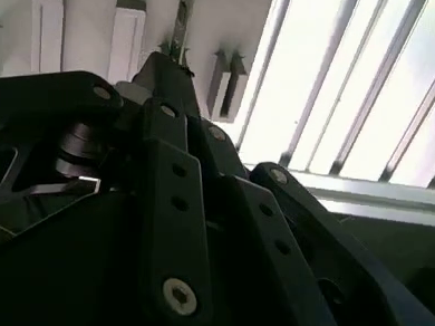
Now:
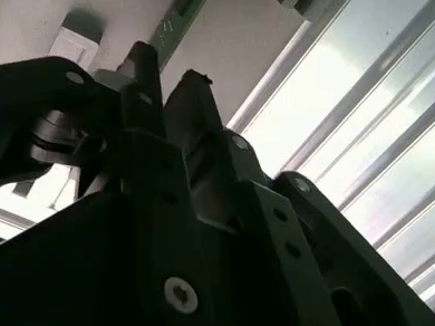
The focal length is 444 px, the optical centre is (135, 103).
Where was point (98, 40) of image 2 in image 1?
[144, 9]
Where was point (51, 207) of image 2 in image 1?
hidden
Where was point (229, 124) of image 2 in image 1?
[262, 42]
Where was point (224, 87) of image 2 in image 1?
[247, 14]
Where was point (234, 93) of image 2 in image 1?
[256, 16]
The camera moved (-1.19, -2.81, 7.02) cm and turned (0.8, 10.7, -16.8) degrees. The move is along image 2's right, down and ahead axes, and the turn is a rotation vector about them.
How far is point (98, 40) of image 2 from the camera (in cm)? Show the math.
Same point in image 1: (144, 9)
Lens distortion: small
With the camera's turn undone = (144, 9) rotated by (-0.8, -10.7, 16.8) degrees = (88, 9)
Parallax in y = 9 - 40 = -31 px
Pixels from centre = 9 - 103 = -94 px
Depth = (focal length * move down - pixels from centre * move ahead) / parallax = (444 * (-2.81) - (-94) * 7.02) / (-31) = (-1247.64 - (-659.88)) / (-31) = -587.76 / (-31) = 19.0 cm
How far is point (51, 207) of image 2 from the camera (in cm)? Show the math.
Same point in image 1: hidden, so can't triangulate
Estimated depth: about 25.3 cm
